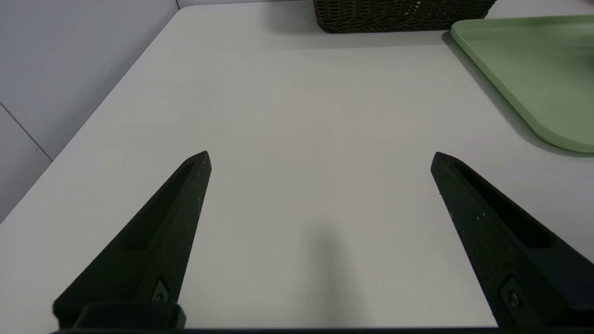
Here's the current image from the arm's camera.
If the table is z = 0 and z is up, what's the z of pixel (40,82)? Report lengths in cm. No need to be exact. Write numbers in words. four centimetres
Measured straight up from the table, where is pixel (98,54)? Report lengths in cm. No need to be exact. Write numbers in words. three centimetres
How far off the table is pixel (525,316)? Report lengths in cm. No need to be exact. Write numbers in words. ten centimetres
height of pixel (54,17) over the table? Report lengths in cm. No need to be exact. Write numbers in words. eight centimetres
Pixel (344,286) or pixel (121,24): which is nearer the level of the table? pixel (344,286)
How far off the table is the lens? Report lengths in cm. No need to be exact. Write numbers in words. eighteen centimetres
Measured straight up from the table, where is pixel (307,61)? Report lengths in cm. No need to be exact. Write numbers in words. zero centimetres
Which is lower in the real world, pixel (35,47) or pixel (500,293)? pixel (35,47)
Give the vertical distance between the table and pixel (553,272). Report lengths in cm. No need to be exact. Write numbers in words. eleven centimetres
